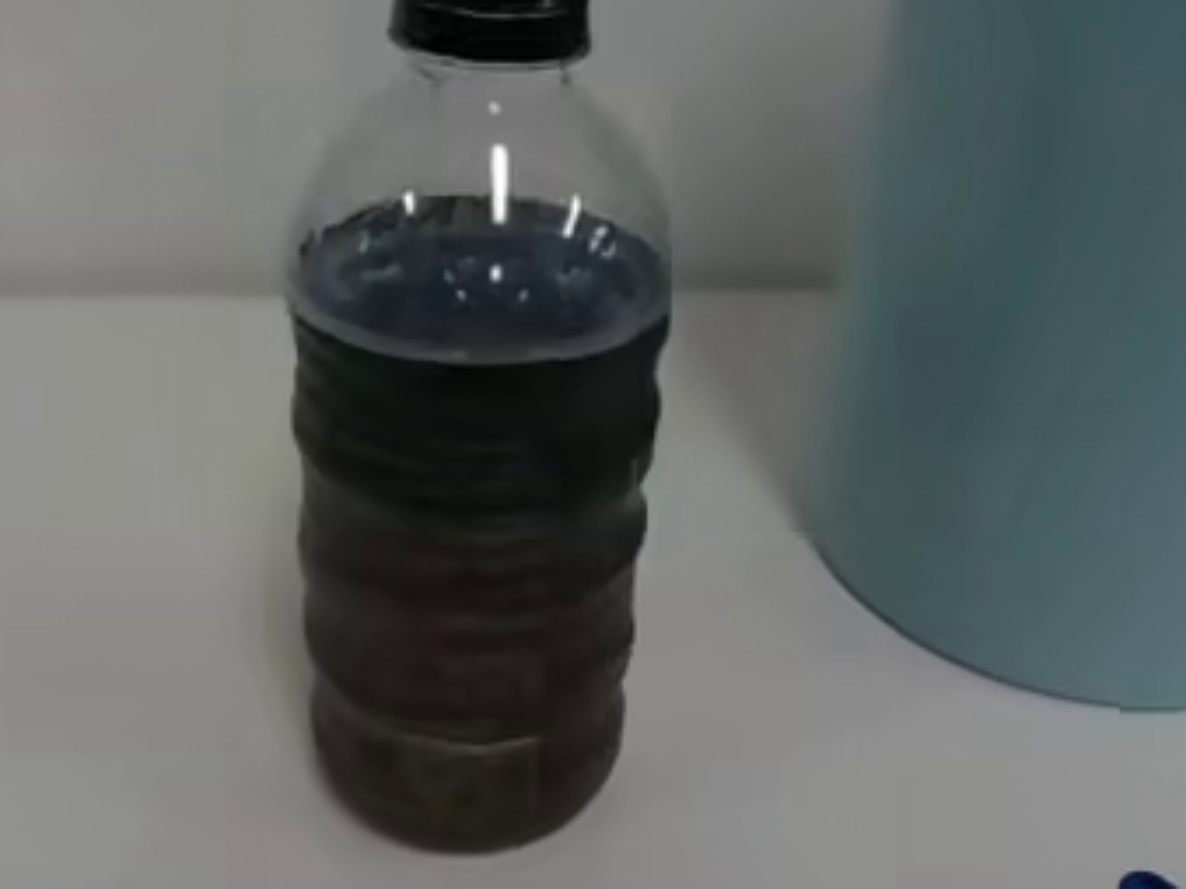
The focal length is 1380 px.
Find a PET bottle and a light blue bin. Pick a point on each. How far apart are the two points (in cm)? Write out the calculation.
PET bottle: at (477, 365), depth ≈ 22.0 cm
Light blue bin: at (1159, 152), depth ≈ 26.1 cm
Offset in the image plane ≈ 13.4 cm
Depth offset = 26.1 - 22.0 = 4.1 cm
Distance = √(offset in the image plane² + depth offset²) = √(13.4² + 4.1²) = 14.0 cm
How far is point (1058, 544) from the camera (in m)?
0.316
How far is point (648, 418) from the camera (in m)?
0.252
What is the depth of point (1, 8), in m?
0.428
